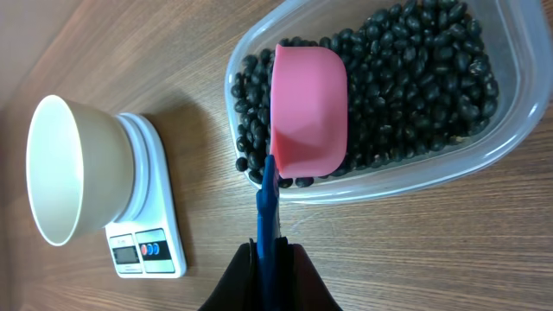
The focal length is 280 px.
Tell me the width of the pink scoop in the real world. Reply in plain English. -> The breadth of the pink scoop is about 3.6 cm.
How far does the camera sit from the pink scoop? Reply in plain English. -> The z-distance from the camera to the pink scoop is 13.1 cm.
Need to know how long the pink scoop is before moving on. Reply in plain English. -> The real-world length of the pink scoop comes to approximately 6.5 cm.
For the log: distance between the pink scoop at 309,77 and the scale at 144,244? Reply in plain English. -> The estimated distance from the scale at 144,244 to the pink scoop at 309,77 is 32.2 cm.
